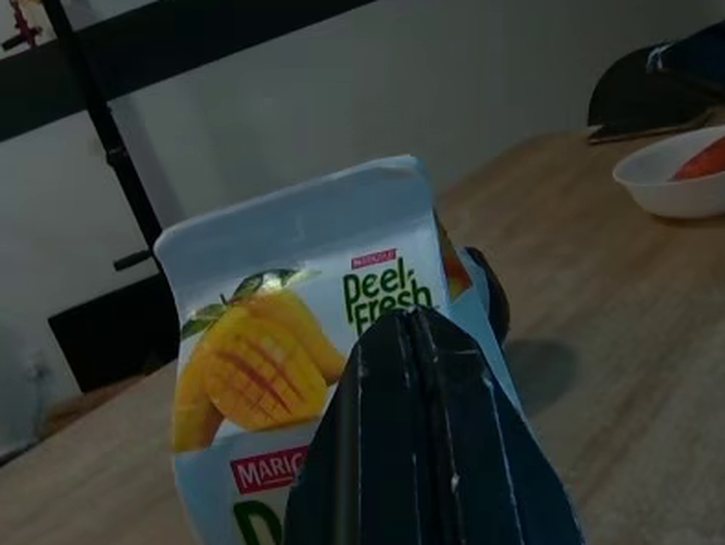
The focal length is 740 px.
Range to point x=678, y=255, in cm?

About 55.8 centimeters.

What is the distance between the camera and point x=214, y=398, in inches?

About 5.4 inches from the camera.

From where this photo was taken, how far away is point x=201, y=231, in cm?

Close to 16.3 centimeters.

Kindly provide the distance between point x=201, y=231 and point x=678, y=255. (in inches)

Just about 19.0 inches.

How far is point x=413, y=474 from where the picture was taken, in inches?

Close to 2.8 inches.

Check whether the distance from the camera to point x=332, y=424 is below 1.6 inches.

No.

